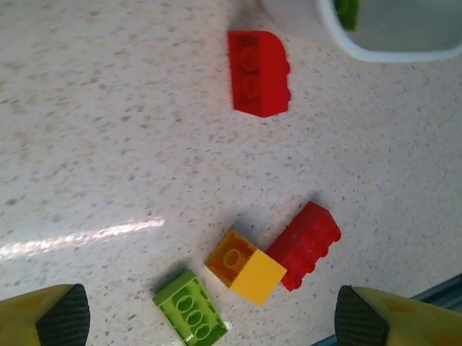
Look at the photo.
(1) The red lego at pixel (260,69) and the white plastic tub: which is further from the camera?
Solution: white plastic tub
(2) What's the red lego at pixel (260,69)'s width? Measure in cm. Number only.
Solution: 3.5
